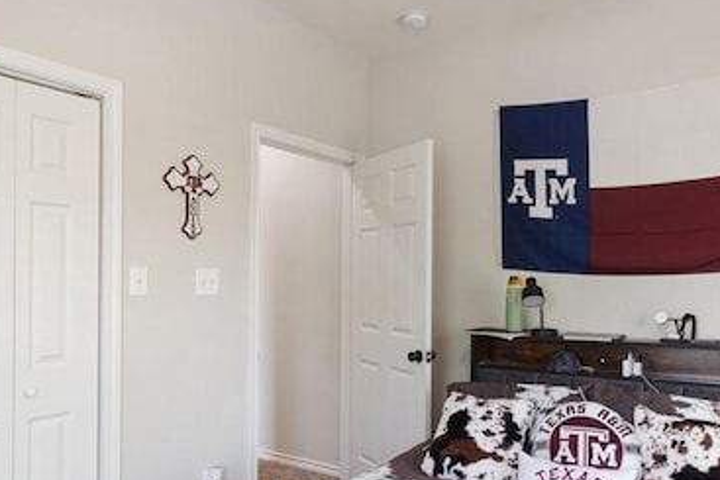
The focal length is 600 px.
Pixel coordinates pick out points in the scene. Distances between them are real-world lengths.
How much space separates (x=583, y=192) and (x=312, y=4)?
1.67 metres

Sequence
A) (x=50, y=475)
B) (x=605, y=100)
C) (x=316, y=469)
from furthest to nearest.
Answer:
(x=316, y=469), (x=605, y=100), (x=50, y=475)

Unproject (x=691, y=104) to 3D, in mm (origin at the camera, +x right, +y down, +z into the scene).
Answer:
(1531, -618, 2696)

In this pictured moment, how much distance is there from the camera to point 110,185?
250cm

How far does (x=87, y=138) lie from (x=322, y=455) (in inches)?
99.4

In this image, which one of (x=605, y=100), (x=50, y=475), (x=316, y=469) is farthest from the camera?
(x=316, y=469)

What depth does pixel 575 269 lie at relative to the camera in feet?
9.63

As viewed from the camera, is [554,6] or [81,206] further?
[554,6]

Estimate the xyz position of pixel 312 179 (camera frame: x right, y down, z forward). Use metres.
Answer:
(-0.30, -0.40, 4.16)

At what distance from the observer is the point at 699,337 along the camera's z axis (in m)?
2.57

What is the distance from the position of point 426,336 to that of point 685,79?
1.73 meters

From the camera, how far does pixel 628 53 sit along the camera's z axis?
290 centimetres

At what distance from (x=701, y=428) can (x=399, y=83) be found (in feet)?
8.60

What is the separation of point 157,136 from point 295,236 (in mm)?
1656

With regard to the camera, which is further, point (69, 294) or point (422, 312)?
point (422, 312)

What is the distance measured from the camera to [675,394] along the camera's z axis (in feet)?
7.82

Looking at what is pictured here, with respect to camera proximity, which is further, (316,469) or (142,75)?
(316,469)

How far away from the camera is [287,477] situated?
3890mm

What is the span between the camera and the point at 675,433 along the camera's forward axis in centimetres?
183

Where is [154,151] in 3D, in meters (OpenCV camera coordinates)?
(-0.86, -0.36, 2.68)

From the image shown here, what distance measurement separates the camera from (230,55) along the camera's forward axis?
3.04 m

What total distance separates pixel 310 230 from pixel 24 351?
215 centimetres

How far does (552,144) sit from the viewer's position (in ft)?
10.1
